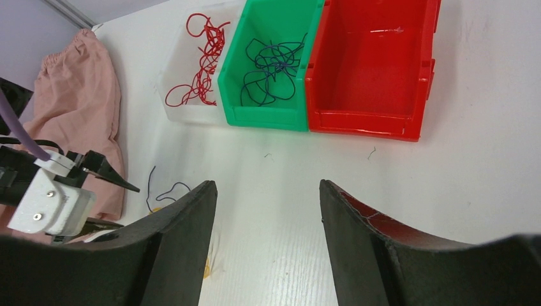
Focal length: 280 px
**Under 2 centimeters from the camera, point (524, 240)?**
No.

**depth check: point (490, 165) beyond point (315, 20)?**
No.

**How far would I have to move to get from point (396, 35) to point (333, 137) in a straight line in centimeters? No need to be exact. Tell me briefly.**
16 centimeters

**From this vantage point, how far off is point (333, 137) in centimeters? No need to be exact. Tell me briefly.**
Around 35 centimeters.

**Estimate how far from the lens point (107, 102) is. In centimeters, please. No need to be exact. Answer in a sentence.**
That's 53 centimeters.

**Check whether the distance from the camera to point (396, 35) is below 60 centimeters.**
Yes.

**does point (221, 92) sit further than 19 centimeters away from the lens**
Yes.

